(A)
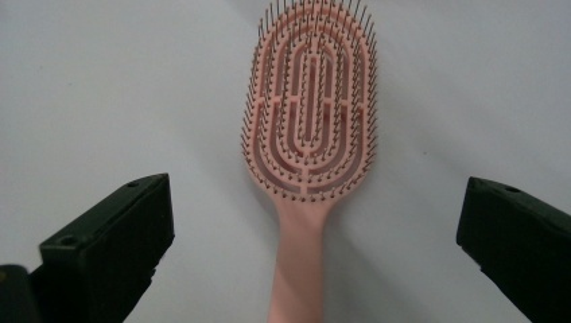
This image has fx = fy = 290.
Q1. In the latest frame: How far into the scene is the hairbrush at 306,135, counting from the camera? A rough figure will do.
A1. 16 centimetres

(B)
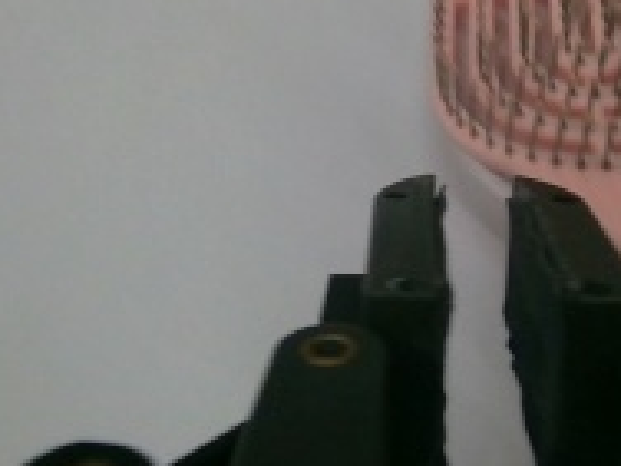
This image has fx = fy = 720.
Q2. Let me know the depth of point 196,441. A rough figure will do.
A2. 15 centimetres

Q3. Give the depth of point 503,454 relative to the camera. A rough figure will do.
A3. 13 centimetres

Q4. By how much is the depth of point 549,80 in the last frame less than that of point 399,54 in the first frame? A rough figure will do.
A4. 3 centimetres

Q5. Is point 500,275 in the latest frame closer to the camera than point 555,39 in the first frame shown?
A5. Yes

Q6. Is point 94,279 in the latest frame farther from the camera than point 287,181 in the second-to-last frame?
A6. Yes

